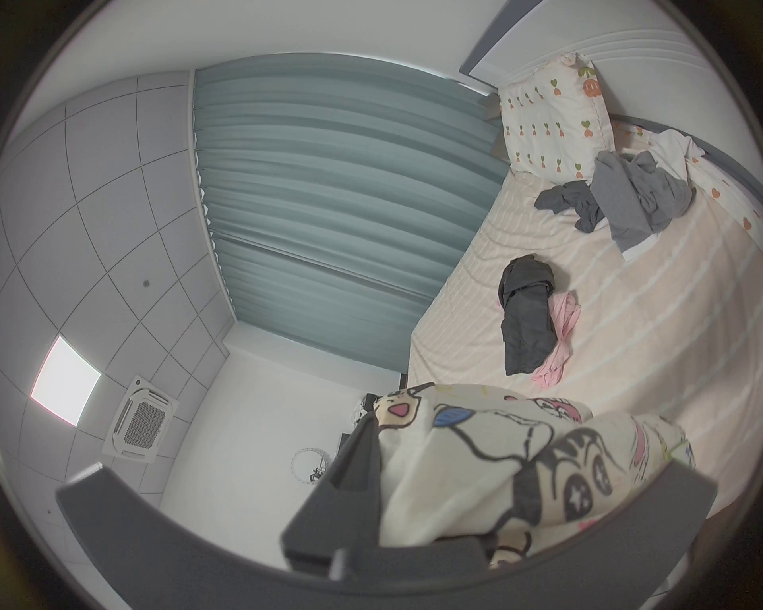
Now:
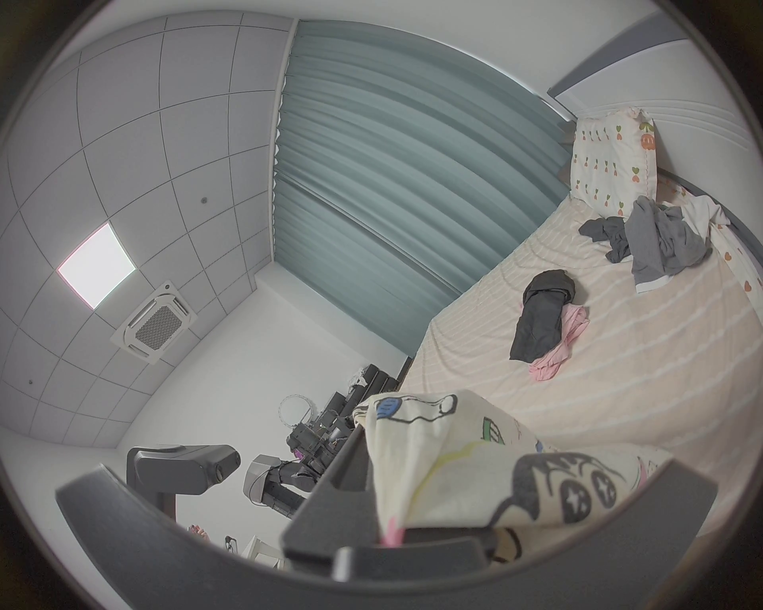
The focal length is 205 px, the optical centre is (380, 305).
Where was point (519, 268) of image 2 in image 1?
[483, 261]
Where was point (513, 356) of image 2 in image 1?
[510, 370]
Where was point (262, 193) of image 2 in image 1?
[204, 257]
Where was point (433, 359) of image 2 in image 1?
[426, 378]
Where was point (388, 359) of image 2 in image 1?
[383, 382]
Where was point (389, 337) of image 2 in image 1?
[376, 361]
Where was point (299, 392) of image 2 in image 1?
[307, 445]
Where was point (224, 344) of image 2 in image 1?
[215, 421]
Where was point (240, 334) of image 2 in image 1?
[227, 405]
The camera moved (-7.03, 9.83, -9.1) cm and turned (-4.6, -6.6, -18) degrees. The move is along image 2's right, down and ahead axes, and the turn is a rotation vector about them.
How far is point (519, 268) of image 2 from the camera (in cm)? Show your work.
Match in image 1: (483, 261)
Lens distortion: too large to triangulate
Depth ≈ 102.5 cm
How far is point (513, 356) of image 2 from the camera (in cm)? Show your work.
Match in image 1: (510, 370)
Lens distortion: too large to triangulate
Depth ≈ 57.3 cm
